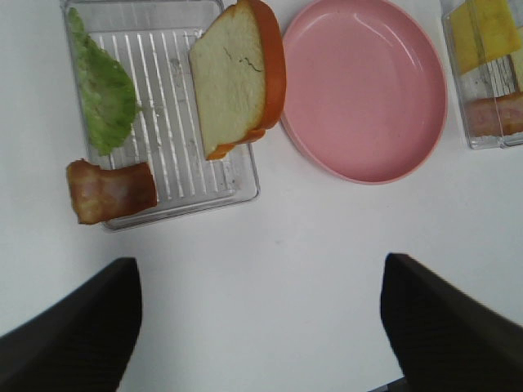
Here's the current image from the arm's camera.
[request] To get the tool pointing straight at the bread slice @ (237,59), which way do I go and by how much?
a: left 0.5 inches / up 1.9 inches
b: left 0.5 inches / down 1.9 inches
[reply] a
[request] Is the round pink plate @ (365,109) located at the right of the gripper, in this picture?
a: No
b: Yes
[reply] b
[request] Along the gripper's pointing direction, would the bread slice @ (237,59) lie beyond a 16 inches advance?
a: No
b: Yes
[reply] a
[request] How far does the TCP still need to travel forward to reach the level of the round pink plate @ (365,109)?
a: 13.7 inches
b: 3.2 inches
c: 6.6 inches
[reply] a
